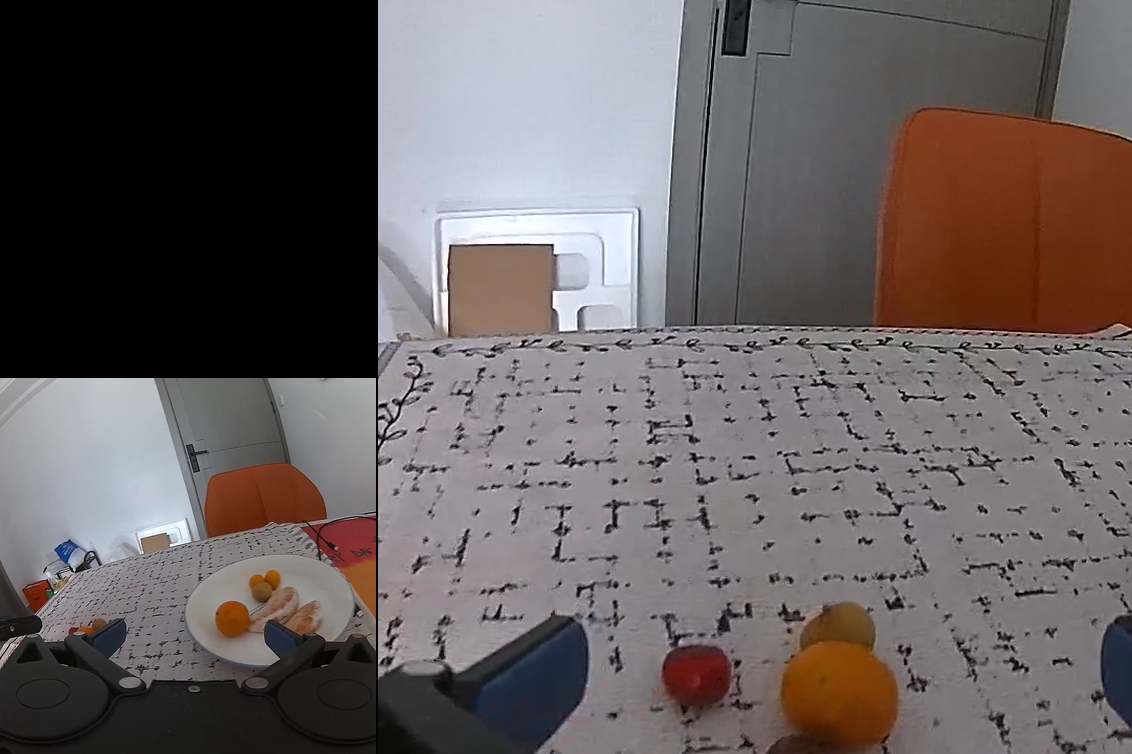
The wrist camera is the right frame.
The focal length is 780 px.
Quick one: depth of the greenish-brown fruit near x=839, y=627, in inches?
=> 10.7 in
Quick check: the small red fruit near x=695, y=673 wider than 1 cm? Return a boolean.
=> true
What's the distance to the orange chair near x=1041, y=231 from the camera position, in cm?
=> 88.7 cm
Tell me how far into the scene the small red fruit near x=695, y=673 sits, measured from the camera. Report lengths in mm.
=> 251 mm
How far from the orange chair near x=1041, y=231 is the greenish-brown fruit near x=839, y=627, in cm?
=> 72.7 cm
